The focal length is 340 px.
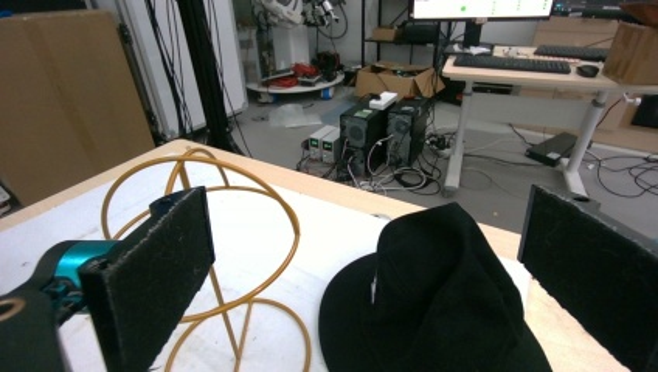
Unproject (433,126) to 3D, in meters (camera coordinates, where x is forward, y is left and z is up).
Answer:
(2.481, -0.770, 0.434)

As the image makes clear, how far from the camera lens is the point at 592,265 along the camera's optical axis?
0.069m

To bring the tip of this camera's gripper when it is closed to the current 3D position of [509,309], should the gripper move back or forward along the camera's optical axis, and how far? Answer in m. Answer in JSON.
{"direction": "forward", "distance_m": 0.151}

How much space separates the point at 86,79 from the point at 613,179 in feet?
9.612

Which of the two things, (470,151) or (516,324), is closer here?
(516,324)

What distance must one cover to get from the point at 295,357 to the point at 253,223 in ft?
0.847

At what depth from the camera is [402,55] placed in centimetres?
331.8

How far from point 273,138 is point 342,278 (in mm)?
2142

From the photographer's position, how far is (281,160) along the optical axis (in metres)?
2.199

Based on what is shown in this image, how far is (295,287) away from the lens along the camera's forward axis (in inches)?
18.01

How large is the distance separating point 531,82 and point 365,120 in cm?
76.5

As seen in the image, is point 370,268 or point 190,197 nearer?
point 190,197

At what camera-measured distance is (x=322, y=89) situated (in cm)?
316.7

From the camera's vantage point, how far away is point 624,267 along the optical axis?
62mm

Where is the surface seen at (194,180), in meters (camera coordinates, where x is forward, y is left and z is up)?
(0.710, 0.283, 0.010)

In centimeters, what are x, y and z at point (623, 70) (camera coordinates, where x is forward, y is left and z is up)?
(116.4, -102.1, 39.9)

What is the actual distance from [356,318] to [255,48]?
3.130 meters

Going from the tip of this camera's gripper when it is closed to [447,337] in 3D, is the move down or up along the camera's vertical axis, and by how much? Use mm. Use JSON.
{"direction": "down", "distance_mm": 105}

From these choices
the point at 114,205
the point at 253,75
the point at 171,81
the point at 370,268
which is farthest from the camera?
the point at 253,75

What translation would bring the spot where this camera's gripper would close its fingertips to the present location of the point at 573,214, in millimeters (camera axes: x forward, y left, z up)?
(-39, -45, 0)

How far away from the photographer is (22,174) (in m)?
1.707

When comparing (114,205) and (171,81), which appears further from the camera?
(171,81)

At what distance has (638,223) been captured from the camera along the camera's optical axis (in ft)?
5.029

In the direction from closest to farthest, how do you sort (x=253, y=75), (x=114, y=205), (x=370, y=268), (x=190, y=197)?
1. (x=190, y=197)
2. (x=370, y=268)
3. (x=114, y=205)
4. (x=253, y=75)

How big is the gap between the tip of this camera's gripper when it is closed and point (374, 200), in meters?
0.544

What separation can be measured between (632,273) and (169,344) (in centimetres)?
44.3

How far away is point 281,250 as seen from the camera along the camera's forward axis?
0.520 m
